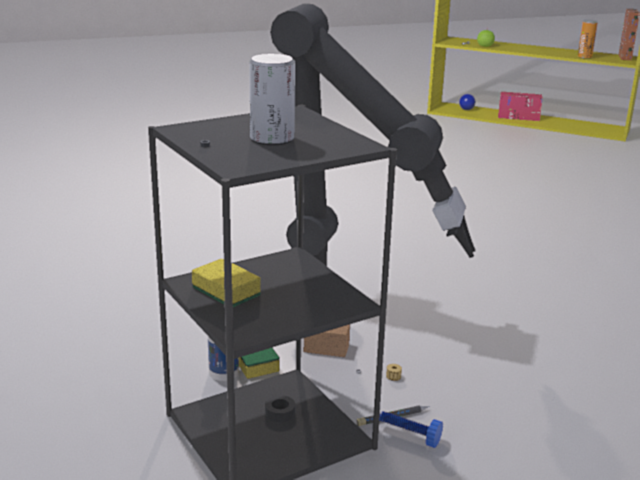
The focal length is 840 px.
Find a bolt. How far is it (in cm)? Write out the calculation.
Pixel: (416, 427)
Edge pixels: (380, 415), (441, 435)
Size in the image = sqrt((441 - 380)^2 + (435 - 415)^2) = 64 px
Physical size ≈ 11.4 cm
Distance from the camera = focal length * physical size / size in the image = 840 * 11.4 / 64 = 149.6 cm
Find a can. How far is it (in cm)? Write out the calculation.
Pixel: (272, 99)
Edge pixels: (271, 54), (271, 145)
Size in the image = 145 - 54 = 91 px
Physical size ≈ 13.1 cm
Distance from the camera = focal length * physical size / size in the image = 840 * 13.1 / 91 = 120.9 cm
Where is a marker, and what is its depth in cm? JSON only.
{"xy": [395, 412], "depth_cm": 154.0}
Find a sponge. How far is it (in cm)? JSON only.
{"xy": [213, 282], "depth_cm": 134.9}
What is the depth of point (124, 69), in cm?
394.6
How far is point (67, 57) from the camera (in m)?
4.14
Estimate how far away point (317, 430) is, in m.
1.49
